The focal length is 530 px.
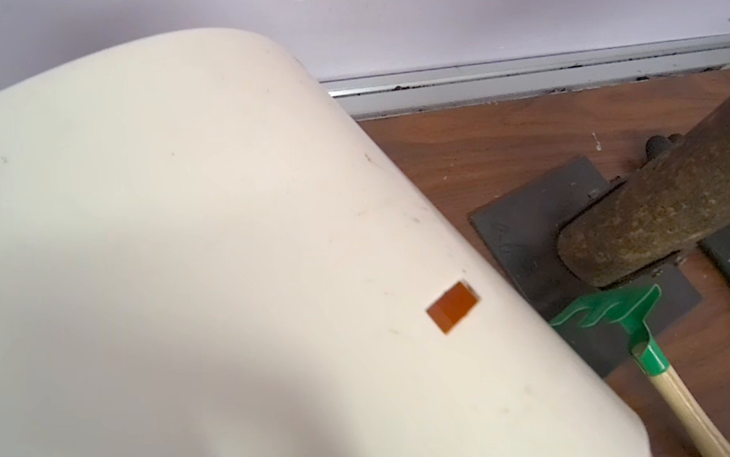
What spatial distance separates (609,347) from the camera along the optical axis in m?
0.433

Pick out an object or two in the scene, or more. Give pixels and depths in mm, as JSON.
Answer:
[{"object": "cabinet", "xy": [79, 276], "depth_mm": 119}]

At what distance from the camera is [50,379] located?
11.0 centimetres

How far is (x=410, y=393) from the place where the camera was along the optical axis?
0.126 metres

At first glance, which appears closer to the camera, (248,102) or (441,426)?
(441,426)

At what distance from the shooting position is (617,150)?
1.713 feet

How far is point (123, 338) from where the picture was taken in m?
0.116

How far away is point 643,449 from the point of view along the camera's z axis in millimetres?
142

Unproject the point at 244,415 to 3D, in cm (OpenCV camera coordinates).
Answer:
(-2.6, 3.7, 11.4)

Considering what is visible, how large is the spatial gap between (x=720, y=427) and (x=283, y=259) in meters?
0.435

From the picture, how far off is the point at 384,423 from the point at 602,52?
1.759 ft

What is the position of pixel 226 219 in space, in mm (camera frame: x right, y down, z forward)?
(-37, -2, 135)

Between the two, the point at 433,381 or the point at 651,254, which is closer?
the point at 433,381

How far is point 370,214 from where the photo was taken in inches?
6.09

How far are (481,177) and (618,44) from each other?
0.226 meters

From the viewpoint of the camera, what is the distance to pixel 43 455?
104mm

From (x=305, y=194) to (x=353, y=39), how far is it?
0.300 metres

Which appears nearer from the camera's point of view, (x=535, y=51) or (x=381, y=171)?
(x=381, y=171)
